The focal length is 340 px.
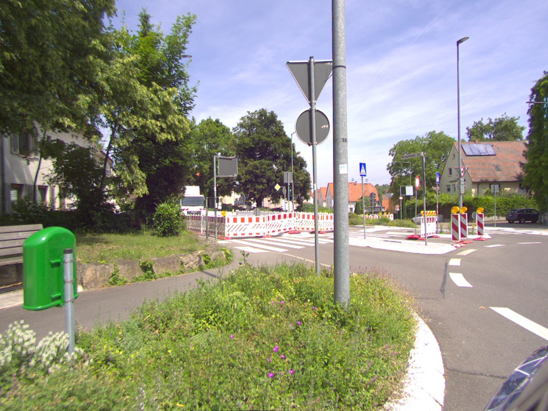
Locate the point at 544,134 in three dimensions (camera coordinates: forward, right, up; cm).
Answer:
(3272, 2464, 623)

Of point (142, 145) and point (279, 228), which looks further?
point (279, 228)

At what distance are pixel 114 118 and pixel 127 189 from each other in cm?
260

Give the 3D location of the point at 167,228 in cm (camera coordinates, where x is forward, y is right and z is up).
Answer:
(1101, -351, -74)

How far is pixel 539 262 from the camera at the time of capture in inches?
374

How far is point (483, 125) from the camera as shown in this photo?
226 ft

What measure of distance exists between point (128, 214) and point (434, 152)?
61.5 m

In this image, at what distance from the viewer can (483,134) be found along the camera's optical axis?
224ft

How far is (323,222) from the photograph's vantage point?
1992cm

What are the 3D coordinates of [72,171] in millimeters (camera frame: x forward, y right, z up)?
(11765, -7258, 1167)

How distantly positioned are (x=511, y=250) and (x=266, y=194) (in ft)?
107

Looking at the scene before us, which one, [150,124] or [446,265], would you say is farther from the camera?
[150,124]

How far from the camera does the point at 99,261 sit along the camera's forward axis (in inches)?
250

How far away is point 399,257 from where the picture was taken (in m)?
10.2

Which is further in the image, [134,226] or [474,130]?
[474,130]

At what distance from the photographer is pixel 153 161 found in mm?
11664

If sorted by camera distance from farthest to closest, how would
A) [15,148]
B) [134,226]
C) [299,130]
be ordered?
[15,148] > [134,226] > [299,130]

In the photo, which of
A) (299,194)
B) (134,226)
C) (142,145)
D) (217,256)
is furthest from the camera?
(299,194)

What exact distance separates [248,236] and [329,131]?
12.0 metres

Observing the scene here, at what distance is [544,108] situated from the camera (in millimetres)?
32367

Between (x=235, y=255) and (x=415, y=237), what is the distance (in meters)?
10.8

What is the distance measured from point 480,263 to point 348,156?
24.1ft

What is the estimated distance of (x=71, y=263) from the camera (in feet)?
19.6
